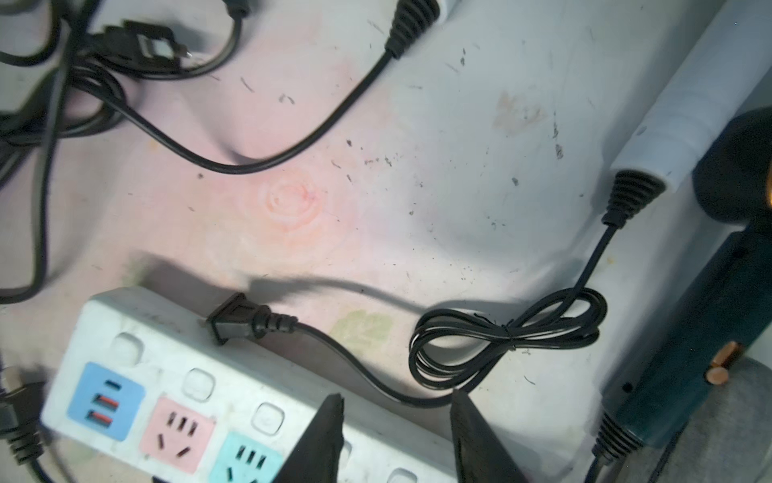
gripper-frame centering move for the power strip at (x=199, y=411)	left 106 millimeters, then down 53 millimeters
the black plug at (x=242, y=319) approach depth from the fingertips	55 millimeters
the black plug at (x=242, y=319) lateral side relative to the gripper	left
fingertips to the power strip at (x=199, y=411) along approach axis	33 millimeters
